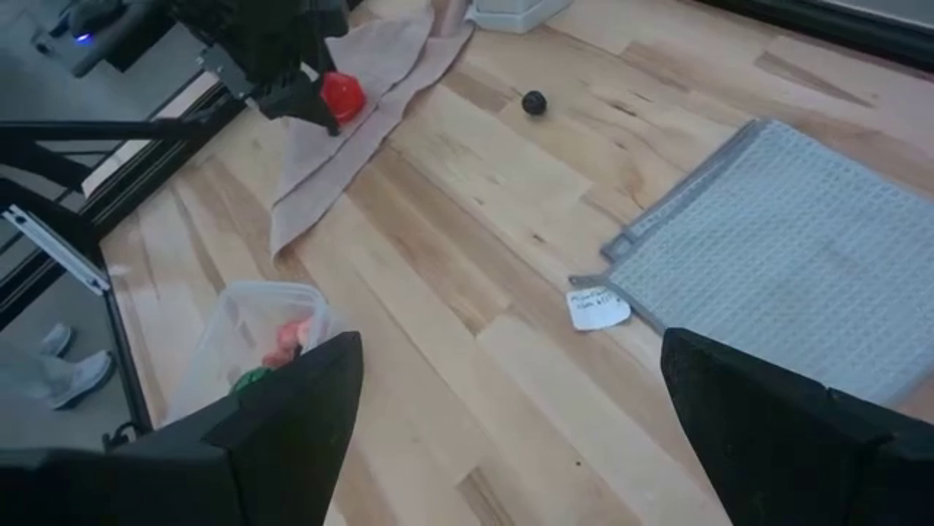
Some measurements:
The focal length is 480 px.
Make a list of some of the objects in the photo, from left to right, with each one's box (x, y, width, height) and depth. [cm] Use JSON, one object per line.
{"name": "clear plastic container", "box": [162, 282, 179, 142], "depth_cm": 45.3}
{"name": "pink cloth", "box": [270, 0, 203, 257], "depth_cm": 62.3}
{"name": "black ball", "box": [521, 91, 26, 24], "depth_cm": 48.9}

